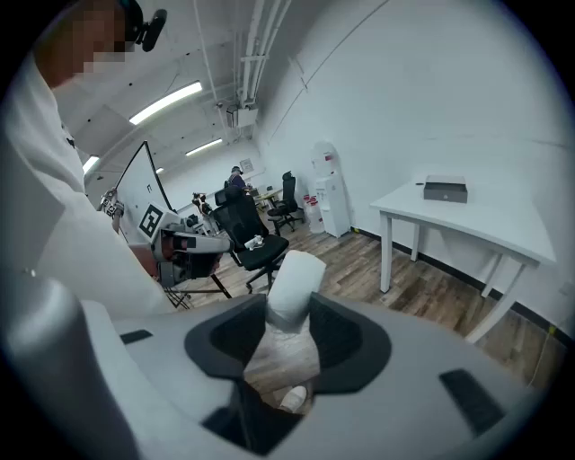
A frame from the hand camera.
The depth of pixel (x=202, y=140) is 3.2 m.
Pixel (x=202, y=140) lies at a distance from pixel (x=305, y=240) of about 4.1 m.
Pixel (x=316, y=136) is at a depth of 1.6 m.
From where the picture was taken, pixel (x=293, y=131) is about 2.0 m away.
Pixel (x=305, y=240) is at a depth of 2.0 m.
